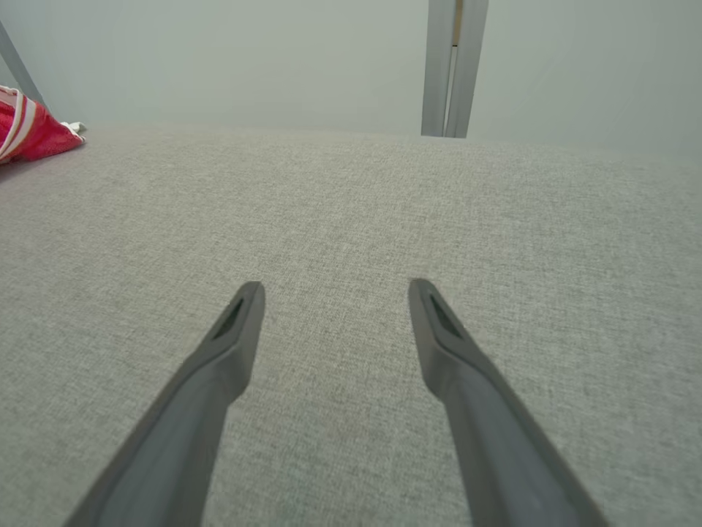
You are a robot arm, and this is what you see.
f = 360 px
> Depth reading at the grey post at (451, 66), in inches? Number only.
21.1
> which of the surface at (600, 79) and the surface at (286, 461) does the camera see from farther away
surface at (600, 79)
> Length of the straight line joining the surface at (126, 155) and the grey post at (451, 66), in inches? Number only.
18.0
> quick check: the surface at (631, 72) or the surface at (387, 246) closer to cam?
surface at (387, 246)
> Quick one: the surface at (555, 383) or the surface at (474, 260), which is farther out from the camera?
surface at (474, 260)
